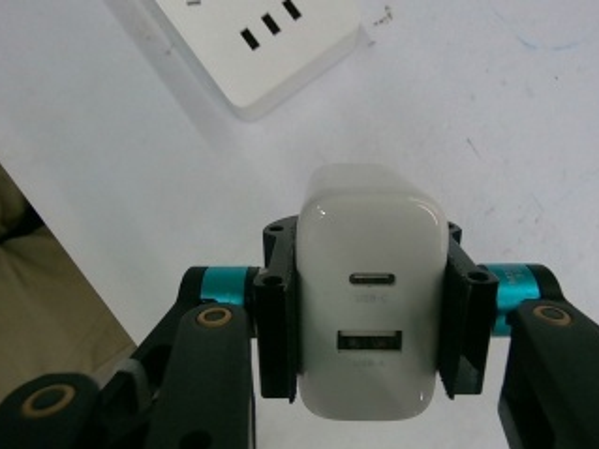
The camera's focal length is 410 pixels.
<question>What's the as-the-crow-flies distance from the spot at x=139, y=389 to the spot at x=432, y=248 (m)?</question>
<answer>0.059 meters</answer>
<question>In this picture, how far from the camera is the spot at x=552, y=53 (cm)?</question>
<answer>24.6 centimeters</answer>
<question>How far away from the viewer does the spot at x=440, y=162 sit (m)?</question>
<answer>0.246 meters</answer>
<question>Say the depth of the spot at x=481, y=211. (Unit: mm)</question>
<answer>245 millimeters</answer>
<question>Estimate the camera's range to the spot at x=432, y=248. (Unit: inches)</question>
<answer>3.2 inches</answer>
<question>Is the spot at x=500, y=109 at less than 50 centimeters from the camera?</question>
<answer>yes</answer>
